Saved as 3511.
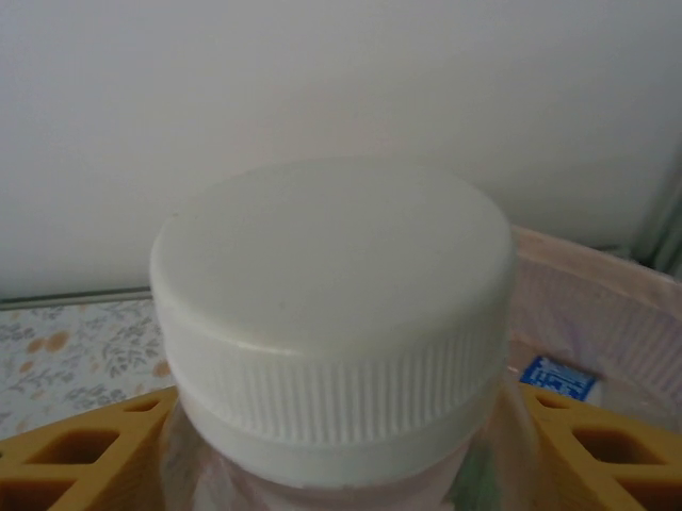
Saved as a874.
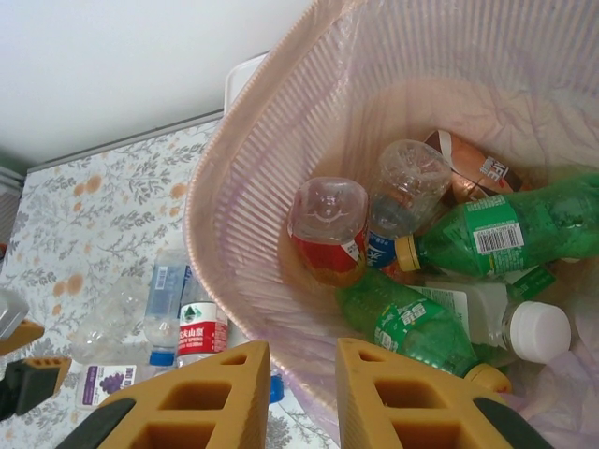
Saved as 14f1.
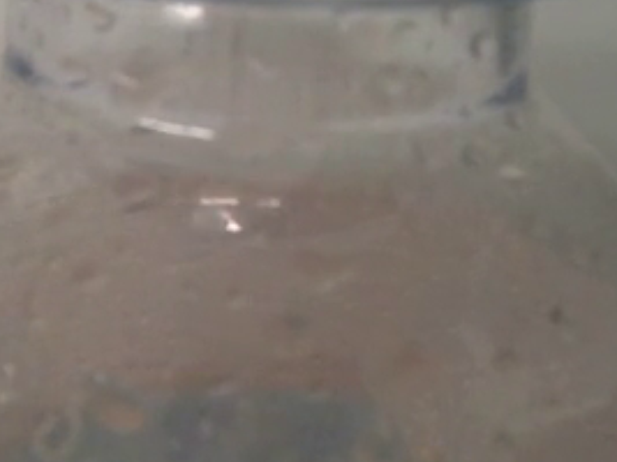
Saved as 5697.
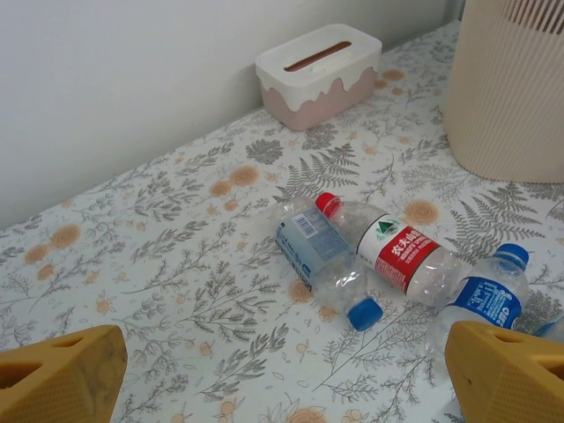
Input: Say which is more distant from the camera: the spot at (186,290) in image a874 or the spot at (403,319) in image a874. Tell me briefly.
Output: The spot at (186,290) in image a874, it's more distant.
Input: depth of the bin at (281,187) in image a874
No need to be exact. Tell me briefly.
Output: The depth is 29 centimeters.
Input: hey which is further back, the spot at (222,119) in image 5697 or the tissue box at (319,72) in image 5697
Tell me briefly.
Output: The spot at (222,119) in image 5697, I'd say.
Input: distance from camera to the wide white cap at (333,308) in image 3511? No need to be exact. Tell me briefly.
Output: About 6 centimeters from the camera.
